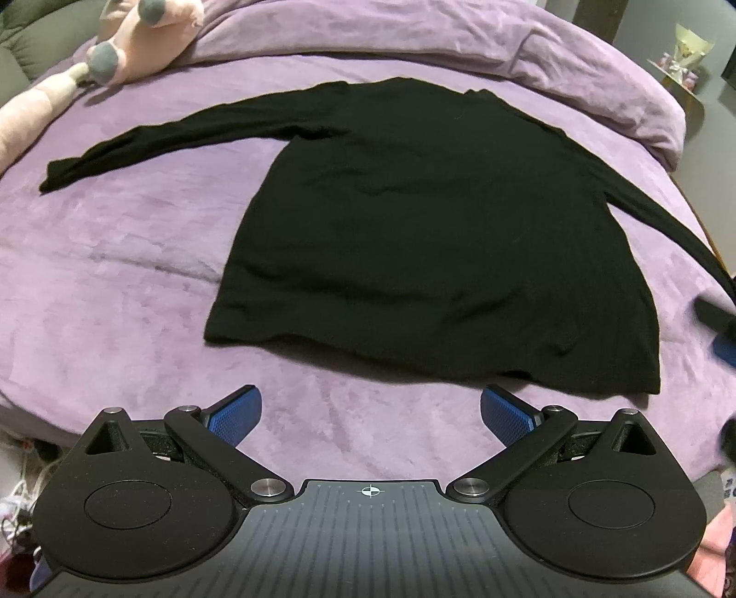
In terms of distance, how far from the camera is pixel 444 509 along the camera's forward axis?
5.5cm

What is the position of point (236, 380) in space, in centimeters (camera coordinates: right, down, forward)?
(-9.5, 5.6, 23.6)

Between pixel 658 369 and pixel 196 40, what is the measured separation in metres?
0.997

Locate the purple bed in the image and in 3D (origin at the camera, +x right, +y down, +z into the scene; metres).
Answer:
(114, 276), at (-0.241, -0.026, 0.265)

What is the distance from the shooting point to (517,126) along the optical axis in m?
0.455

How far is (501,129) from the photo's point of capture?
0.437 meters

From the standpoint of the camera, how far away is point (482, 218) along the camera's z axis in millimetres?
326

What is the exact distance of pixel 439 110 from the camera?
44.0 cm

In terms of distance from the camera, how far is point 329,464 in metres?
0.213

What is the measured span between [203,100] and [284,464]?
55.7 cm

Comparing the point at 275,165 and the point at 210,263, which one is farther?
the point at 275,165

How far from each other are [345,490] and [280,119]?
0.449m

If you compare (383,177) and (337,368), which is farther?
(383,177)

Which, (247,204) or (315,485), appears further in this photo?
(247,204)

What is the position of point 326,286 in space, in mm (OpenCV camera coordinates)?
(-32, -14, 272)

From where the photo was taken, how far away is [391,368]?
25.3 cm

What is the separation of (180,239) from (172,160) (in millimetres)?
152

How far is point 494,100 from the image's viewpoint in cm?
49.7
